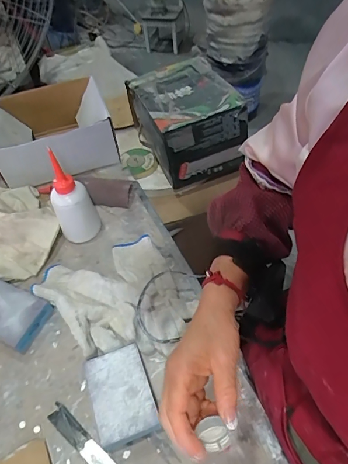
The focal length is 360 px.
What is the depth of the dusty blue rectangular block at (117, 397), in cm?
42.9
